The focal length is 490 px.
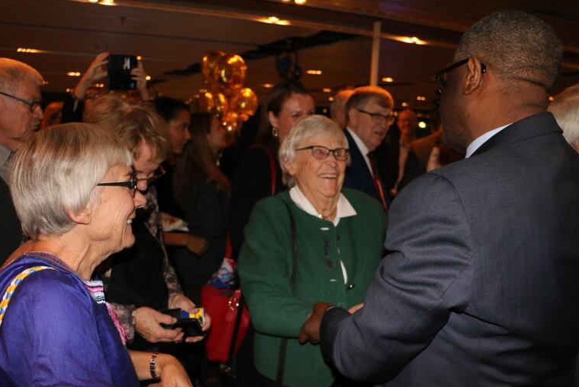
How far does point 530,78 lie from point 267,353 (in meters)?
1.48

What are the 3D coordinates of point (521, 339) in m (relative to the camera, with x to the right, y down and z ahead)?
(0.57, 0.36, 1.20)

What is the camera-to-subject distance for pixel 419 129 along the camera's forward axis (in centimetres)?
2170

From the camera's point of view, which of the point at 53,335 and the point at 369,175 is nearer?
the point at 53,335

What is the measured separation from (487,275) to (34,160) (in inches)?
45.8

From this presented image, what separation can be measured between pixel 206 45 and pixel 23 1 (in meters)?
2.84

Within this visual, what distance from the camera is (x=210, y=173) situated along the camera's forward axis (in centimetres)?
403

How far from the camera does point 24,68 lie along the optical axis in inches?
103

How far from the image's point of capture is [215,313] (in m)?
2.57

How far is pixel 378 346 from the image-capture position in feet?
4.18

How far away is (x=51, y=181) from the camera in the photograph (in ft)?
4.15

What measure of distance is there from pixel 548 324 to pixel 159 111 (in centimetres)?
375

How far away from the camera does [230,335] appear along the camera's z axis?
2480 mm

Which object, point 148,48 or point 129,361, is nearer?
point 129,361

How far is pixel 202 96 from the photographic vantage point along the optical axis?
781 centimetres

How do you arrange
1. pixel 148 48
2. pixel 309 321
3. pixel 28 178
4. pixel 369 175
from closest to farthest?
pixel 28 178, pixel 309 321, pixel 369 175, pixel 148 48

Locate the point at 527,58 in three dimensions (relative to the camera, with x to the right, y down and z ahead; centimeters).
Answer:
(63, -36, 129)

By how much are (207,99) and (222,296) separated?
4303 millimetres

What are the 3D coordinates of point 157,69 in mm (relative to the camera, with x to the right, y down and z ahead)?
(-2848, -2666, 10562)

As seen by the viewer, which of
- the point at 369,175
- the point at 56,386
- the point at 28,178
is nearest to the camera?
the point at 56,386

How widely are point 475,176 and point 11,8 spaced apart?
647 cm

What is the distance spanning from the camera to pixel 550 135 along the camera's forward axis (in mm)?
1287

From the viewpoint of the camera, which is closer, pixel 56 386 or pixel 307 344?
pixel 56 386
